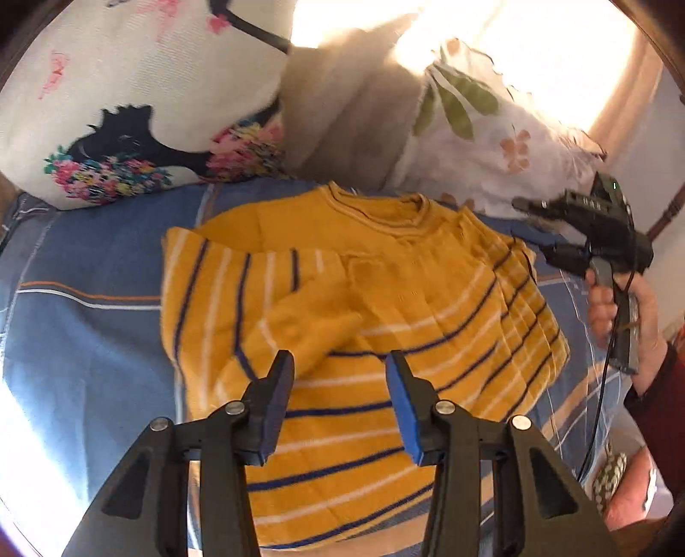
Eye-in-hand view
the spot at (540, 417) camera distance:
20.9 cm
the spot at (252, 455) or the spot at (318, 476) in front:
the spot at (252, 455)
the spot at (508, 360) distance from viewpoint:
23.0 cm
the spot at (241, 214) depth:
22.0 cm
